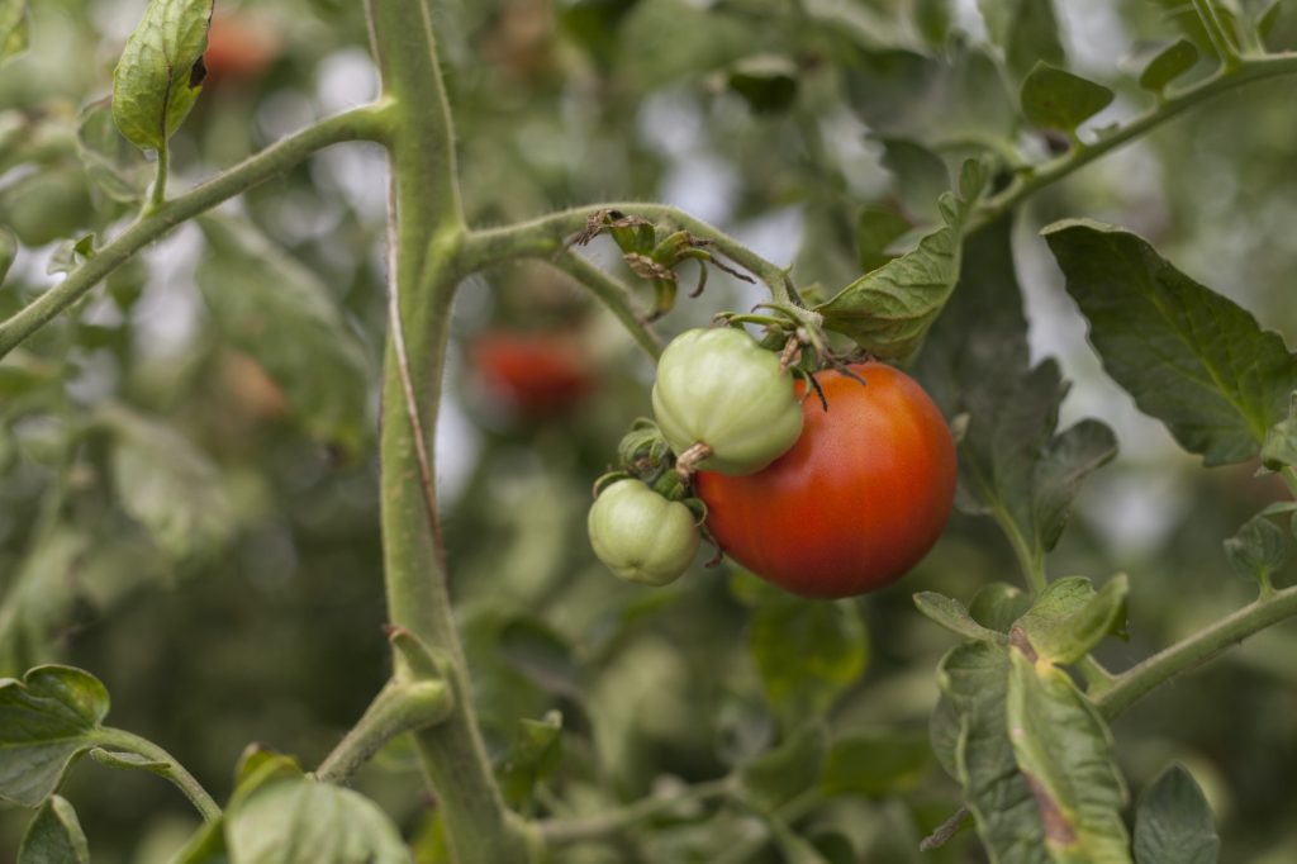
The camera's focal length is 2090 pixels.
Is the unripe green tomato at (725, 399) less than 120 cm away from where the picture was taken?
Yes.

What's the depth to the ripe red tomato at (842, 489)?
About 56.5 cm.

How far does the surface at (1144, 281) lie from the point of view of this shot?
About 58.6 cm.

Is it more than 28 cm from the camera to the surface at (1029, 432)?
Yes.

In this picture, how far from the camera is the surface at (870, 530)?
About 57.0 cm.

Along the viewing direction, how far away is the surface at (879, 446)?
About 56.6 cm.

